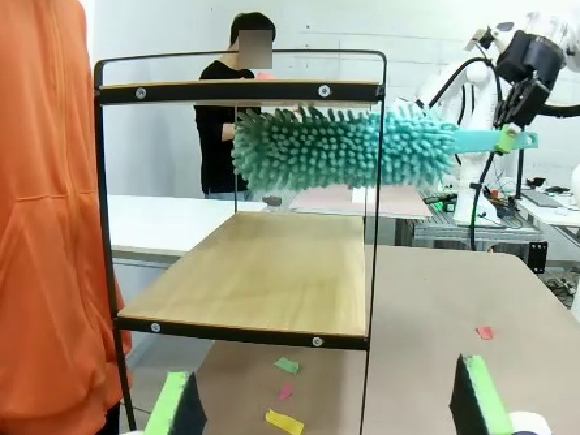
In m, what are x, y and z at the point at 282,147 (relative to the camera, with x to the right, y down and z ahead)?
(-0.009, -0.082, 0.553)

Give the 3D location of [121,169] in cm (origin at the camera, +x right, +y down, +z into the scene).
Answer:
(-78.8, -22.7, 211.8)

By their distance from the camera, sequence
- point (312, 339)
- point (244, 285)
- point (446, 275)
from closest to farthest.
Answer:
point (312, 339), point (244, 285), point (446, 275)

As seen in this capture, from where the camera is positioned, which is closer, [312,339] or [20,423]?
[312,339]

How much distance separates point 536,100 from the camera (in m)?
0.553

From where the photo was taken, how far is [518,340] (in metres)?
0.649

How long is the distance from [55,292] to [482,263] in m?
0.875

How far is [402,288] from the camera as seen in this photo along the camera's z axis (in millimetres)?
861

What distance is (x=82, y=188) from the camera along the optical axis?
0.579 metres

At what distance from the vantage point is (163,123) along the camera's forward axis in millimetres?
2598

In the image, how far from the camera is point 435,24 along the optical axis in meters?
3.352

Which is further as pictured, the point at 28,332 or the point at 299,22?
the point at 299,22

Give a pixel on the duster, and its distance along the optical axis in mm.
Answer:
(339, 146), 550 mm

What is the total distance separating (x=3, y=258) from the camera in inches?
16.97

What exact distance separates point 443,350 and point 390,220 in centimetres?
151.7

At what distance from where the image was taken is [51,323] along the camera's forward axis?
1.561 ft

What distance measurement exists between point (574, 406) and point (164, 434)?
552mm

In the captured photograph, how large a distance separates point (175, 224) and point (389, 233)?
44.02 inches
